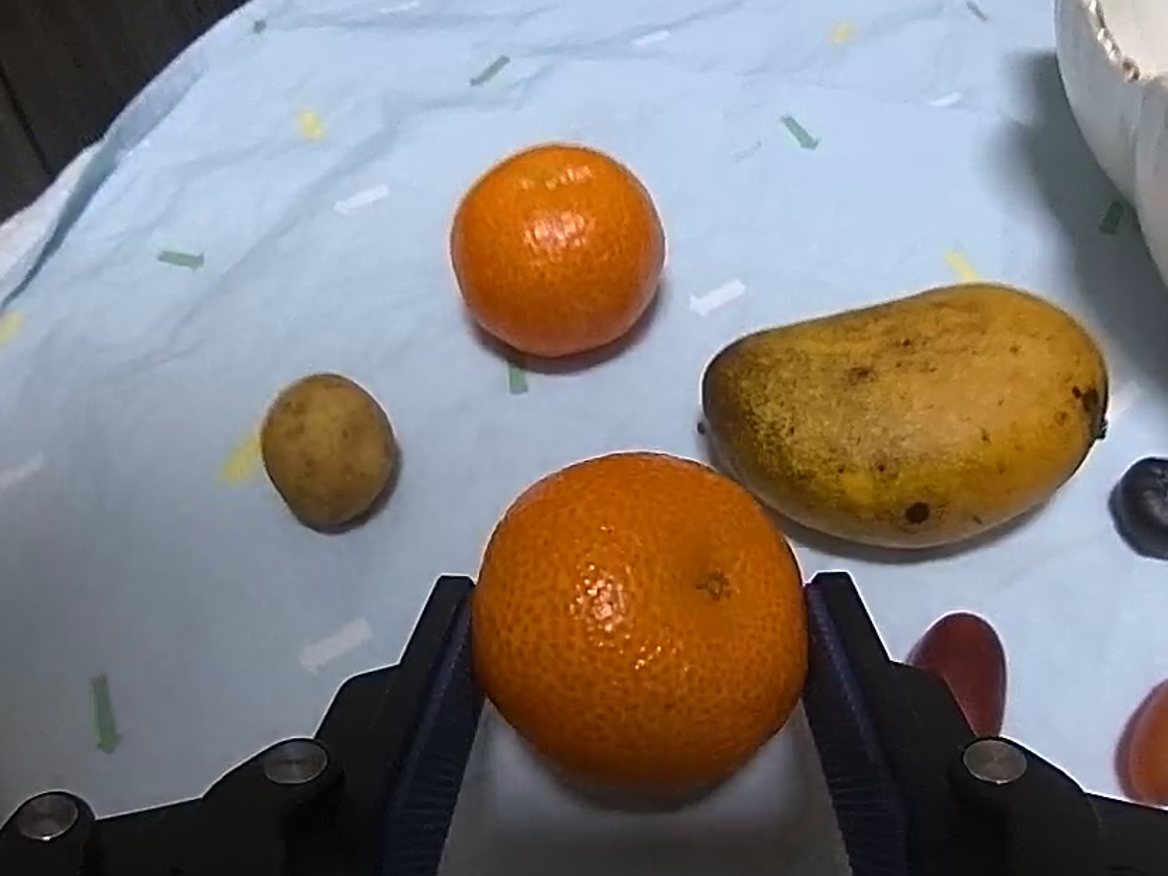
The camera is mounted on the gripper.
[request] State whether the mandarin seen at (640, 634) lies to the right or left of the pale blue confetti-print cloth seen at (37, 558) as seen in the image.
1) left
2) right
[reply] 2
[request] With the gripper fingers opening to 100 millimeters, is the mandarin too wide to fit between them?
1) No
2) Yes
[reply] 1
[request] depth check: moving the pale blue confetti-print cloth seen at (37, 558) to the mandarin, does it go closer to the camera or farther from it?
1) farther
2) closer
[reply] 2
